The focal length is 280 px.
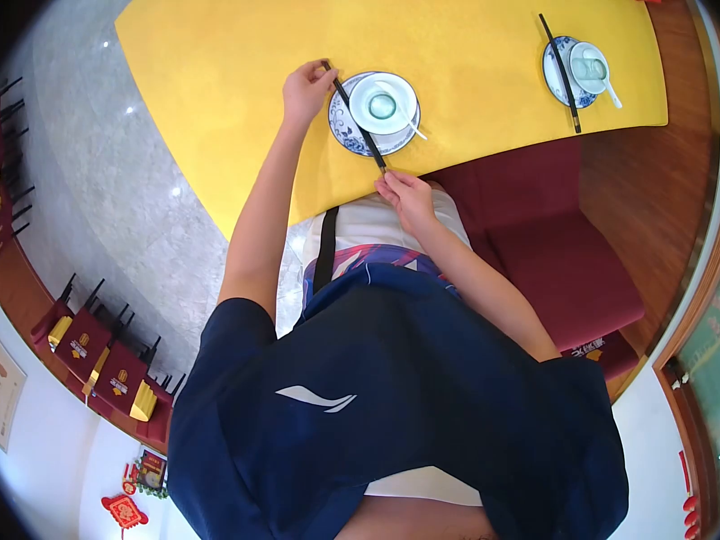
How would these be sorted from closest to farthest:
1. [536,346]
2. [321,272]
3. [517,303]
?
1. [536,346]
2. [517,303]
3. [321,272]

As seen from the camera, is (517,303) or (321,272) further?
(321,272)

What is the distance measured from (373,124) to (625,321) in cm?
86.2

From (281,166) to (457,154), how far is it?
34.1 centimetres

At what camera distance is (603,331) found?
1.705 feet

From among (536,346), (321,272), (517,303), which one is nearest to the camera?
(536,346)

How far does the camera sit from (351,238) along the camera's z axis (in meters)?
0.53

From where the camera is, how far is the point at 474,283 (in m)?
0.39

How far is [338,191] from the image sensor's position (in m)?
0.56

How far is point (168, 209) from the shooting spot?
1.39 m

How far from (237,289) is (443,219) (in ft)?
1.61

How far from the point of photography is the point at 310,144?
0.50m

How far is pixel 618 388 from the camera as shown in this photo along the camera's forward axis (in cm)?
87.5

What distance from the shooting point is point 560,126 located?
0.41m

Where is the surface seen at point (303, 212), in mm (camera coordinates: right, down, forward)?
(-124, -127, 590)

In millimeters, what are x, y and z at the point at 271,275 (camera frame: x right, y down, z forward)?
(-121, 7, 368)

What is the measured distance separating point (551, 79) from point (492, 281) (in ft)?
1.43

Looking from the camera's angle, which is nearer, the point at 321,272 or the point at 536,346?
the point at 536,346

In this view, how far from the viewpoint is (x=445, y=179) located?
2.628ft

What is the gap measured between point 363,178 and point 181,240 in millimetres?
1533

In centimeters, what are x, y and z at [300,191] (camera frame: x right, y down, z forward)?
(-12.5, -16.5, 55.6)

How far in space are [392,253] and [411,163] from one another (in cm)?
18.8
